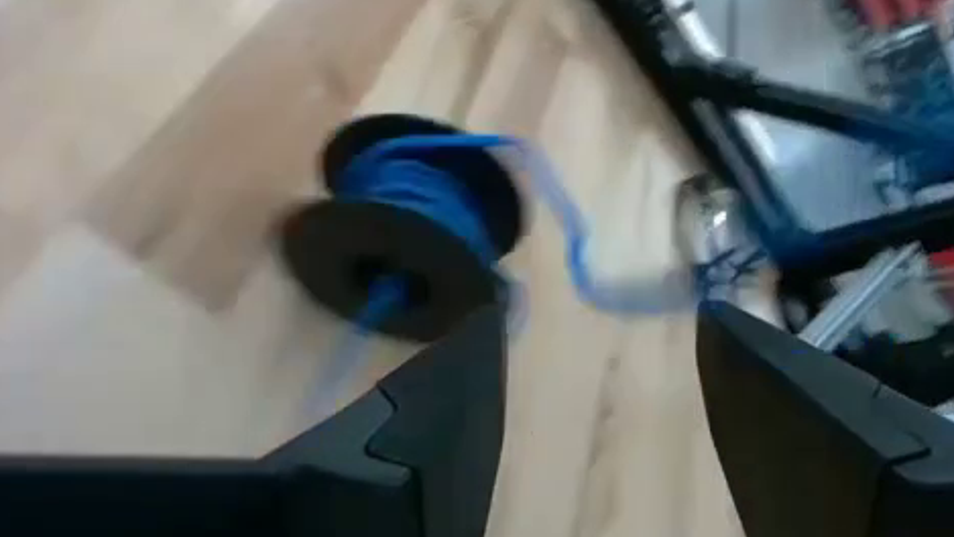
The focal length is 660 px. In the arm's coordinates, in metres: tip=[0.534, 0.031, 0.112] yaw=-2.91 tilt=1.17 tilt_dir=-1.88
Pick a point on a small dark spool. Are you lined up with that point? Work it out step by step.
Small dark spool: at (356, 241)
Going straight down, the gripper lands at: (232, 438)
Error right in the picture ≈ 0.007 m
Error up in the picture ≈ 0.051 m
Picture right, in the arm's axes = (cos(yaw), sin(yaw)) = (cos(-2.91), sin(-2.91)) = (-0.973, -0.230)
Picture up, in the arm's axes = (-sin(yaw), cos(yaw)) = (0.230, -0.973)
Move = error right × picture right + error up × picture up = 0.007 × (-0.973, -0.230) + 0.051 × (0.230, -0.973) = (0.005, -0.051) m
Target = tip + move = (0.534, 0.031) + (0.005, -0.051) = (0.539, -0.020) m
Distance to move = √(0.005² + (-0.051)²) = 0.051 m
Lined up (within 0.02 m)? 0.051 ≥ 0.02, so no
